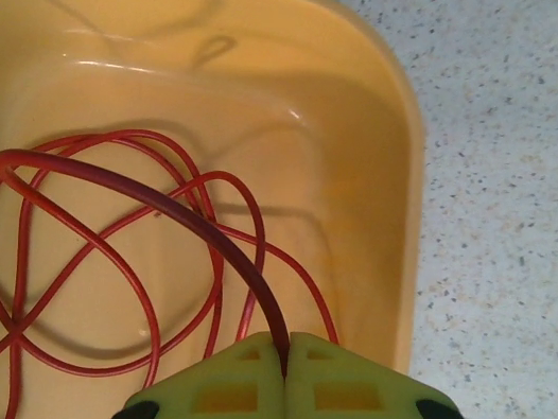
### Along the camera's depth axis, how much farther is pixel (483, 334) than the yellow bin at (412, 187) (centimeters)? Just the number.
8

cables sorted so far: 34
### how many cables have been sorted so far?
34 cables

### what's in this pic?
A tangled red cable sits in a yellow-orange plastic tub on a pale speckled surface, with part of it held between two green gripper fingers.

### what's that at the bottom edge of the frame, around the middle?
It's a pair of green gripper fingers.

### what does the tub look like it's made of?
smooth plastic

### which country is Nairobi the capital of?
Kenya

